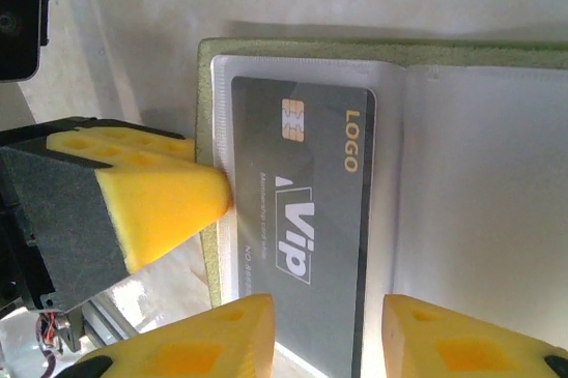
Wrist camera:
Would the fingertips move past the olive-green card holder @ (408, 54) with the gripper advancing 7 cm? Yep
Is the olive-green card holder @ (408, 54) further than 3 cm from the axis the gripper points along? Yep
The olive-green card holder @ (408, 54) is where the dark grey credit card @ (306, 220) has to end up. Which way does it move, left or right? Right
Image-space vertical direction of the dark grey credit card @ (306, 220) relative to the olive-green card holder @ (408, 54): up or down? Down
